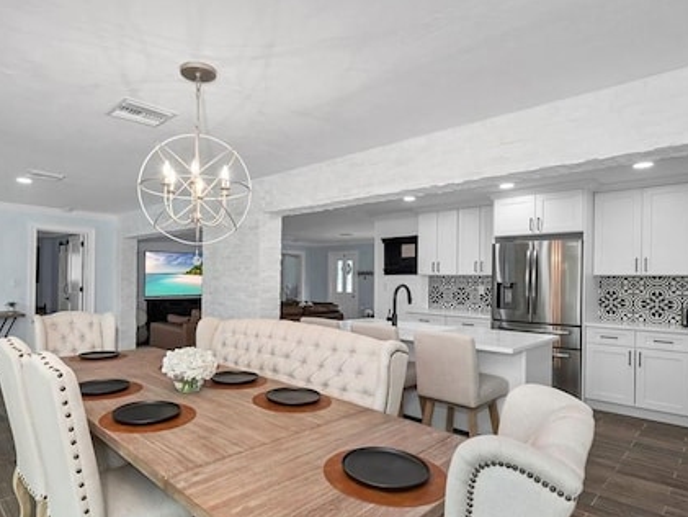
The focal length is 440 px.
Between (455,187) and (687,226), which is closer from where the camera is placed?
(455,187)

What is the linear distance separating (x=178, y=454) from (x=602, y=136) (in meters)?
2.52

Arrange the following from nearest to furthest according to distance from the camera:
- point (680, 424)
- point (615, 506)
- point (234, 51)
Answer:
point (234, 51) < point (615, 506) < point (680, 424)

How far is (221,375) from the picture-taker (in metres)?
2.44

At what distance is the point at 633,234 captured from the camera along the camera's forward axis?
4.64 metres

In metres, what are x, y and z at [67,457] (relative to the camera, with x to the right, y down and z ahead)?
(-0.89, 0.64, 1.27)

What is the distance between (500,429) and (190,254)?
9.78m

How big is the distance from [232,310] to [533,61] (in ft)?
10.9

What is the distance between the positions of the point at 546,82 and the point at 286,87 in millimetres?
1310

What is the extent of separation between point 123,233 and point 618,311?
6.75m

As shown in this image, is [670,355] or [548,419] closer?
[548,419]

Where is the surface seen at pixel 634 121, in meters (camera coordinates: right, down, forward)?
(1.43, -0.66, 2.37)

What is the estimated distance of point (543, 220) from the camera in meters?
4.89

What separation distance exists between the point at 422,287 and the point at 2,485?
5.15m

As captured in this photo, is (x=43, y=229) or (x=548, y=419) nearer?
(x=548, y=419)

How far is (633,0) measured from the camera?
1.74 metres

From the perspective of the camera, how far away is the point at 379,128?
2.99 meters

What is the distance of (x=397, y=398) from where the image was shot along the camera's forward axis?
2318mm

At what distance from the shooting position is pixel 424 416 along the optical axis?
321 cm

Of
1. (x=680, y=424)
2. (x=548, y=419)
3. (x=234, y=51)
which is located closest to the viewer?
(x=548, y=419)

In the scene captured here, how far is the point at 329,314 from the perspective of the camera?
7.89 metres

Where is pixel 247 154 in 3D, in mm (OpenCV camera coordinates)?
(-789, -817, 3500)

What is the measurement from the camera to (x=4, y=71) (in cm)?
206
